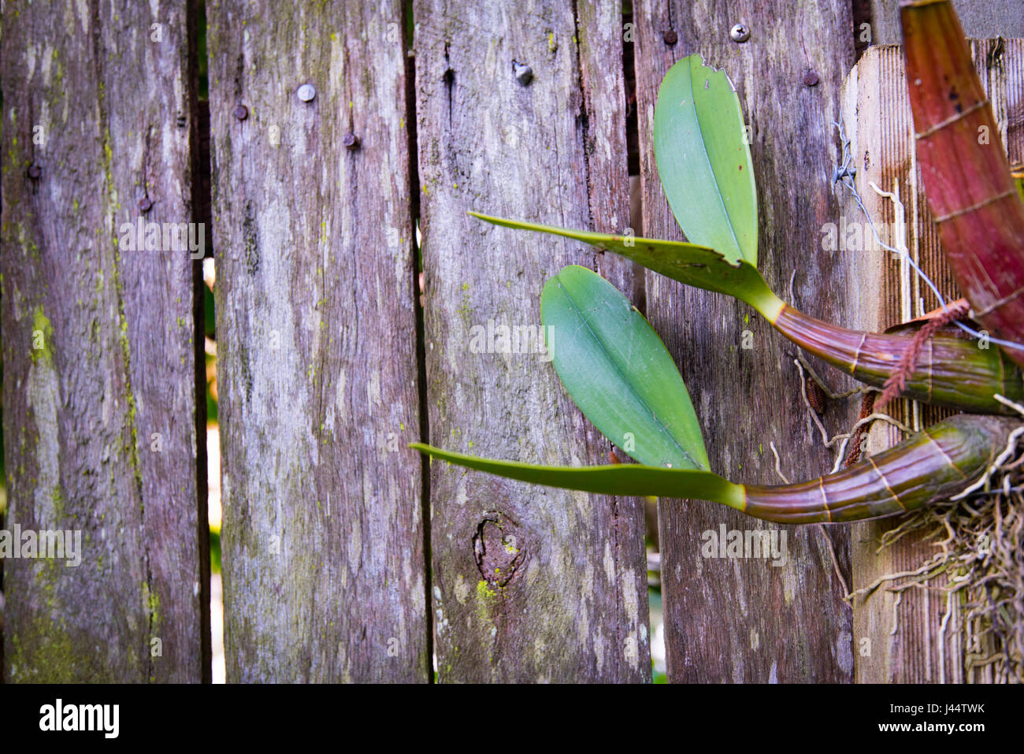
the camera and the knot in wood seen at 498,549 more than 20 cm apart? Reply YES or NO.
YES

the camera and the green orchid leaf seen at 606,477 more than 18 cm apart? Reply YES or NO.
YES

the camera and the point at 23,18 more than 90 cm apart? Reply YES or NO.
NO

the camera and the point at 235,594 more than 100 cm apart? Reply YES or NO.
NO

